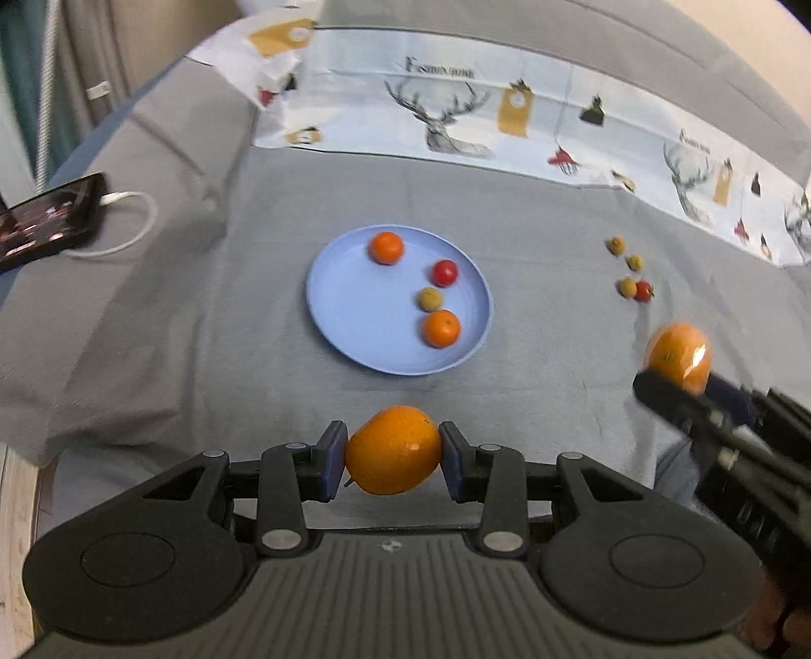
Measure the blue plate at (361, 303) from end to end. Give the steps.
Real span: about 19.6 cm
Edges: (311, 268), (487, 332)
Span in the image = sqrt((487 - 311)^2 + (332 - 268)^2) = 187 px
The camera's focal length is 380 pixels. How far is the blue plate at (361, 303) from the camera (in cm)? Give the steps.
Distance from the camera = focal length * real span / span in the image = 380 * 19.6 / 187 = 39.8 cm
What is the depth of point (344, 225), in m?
0.459
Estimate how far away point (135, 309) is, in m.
0.249
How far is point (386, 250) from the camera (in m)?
0.416
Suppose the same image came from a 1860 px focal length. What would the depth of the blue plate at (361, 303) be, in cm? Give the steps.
Distance from the camera = focal length * real span / span in the image = 1860 * 19.6 / 187 = 195.0 cm
